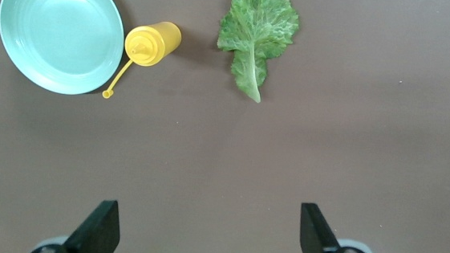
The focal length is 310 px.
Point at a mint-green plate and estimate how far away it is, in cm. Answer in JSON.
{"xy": [60, 23], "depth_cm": 50.0}
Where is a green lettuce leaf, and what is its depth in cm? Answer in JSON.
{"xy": [258, 27], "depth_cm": 47.5}
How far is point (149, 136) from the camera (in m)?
0.556
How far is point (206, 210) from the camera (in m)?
0.595
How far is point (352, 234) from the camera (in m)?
0.597
